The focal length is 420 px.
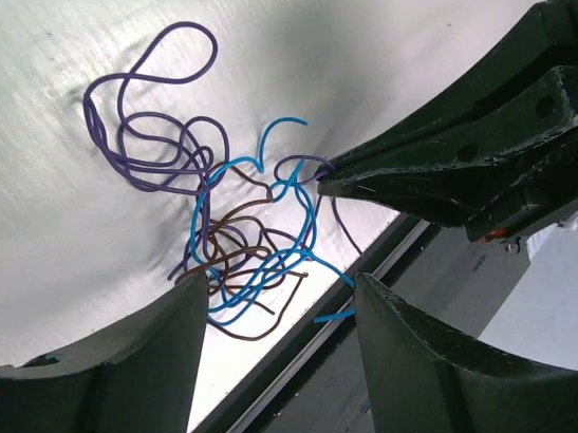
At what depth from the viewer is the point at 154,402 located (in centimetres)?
8.6

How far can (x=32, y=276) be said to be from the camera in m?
0.157

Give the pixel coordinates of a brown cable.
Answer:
(231,250)

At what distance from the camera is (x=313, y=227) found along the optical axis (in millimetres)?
237

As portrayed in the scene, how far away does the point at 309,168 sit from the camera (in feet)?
0.751

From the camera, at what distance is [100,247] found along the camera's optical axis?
171 millimetres

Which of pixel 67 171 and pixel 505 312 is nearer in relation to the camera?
pixel 67 171

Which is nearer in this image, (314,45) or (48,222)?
(48,222)

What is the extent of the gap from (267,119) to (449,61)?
0.503ft

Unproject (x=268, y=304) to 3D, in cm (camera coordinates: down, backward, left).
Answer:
(4.9, -23.0, 1.1)

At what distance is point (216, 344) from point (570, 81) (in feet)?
0.616

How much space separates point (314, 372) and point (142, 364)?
0.198m

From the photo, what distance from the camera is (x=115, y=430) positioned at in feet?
0.220

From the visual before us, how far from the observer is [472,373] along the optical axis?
0.060m

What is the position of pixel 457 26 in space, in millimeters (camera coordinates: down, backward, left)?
(-128, -283, -113)

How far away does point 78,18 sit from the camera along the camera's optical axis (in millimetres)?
153

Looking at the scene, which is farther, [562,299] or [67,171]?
[562,299]

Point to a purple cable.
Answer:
(145,133)

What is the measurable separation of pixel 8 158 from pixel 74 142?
0.075 ft

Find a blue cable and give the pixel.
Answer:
[280, 258]
